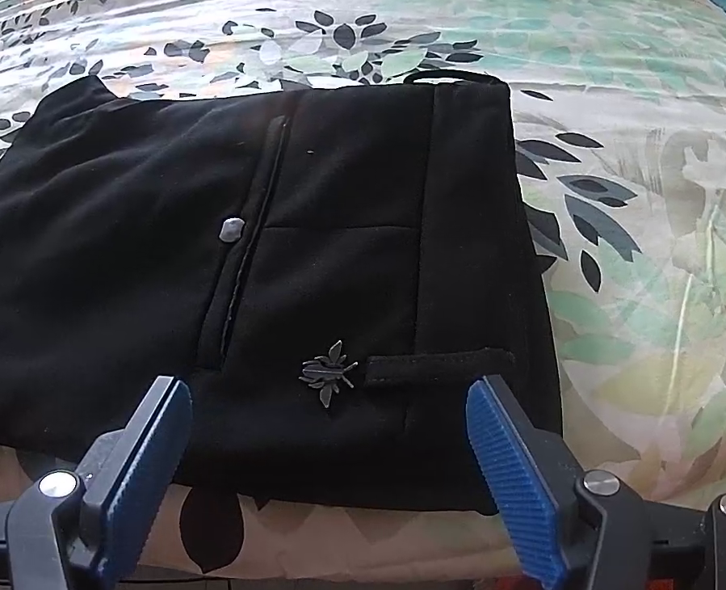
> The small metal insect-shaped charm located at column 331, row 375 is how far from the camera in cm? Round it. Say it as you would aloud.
sixteen centimetres
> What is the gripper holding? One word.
Nothing
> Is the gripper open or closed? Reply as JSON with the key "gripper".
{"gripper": "open"}
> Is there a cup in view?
No, there's no cup in view.
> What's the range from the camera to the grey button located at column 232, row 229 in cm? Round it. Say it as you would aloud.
nineteen centimetres
